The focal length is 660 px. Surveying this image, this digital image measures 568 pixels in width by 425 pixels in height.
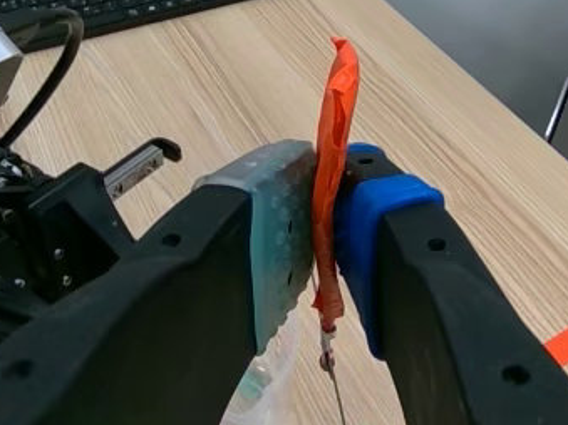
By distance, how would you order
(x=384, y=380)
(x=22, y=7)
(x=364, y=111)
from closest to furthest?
(x=384, y=380) → (x=364, y=111) → (x=22, y=7)

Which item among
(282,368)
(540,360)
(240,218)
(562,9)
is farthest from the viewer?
(562,9)

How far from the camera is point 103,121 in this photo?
24.00 inches

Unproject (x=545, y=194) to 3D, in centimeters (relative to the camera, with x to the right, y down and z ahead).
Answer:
(21.9, -1.4, 52.8)

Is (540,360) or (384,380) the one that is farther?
(384,380)

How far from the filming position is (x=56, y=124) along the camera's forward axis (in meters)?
0.608

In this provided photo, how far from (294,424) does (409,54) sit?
0.396 metres

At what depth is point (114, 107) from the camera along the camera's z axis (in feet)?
2.037

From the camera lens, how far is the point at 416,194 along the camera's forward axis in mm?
102

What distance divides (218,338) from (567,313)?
41.8 centimetres

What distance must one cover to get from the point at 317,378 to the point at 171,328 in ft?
1.206

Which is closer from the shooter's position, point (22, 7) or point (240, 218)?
point (240, 218)

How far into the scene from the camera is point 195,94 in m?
0.628

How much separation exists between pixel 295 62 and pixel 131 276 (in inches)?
23.34

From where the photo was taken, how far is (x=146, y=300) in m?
0.080

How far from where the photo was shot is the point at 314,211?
0.120 metres

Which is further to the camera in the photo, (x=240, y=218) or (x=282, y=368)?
(x=282, y=368)

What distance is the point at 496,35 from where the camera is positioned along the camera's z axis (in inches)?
35.47

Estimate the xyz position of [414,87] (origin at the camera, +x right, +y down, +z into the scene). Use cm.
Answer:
(12.7, -12.2, 62.3)

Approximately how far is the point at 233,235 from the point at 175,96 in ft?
1.809

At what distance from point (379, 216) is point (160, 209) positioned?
453 millimetres

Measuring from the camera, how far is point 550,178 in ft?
1.767

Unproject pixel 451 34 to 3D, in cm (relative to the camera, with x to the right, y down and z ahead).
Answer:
(24.2, -26.0, 91.6)
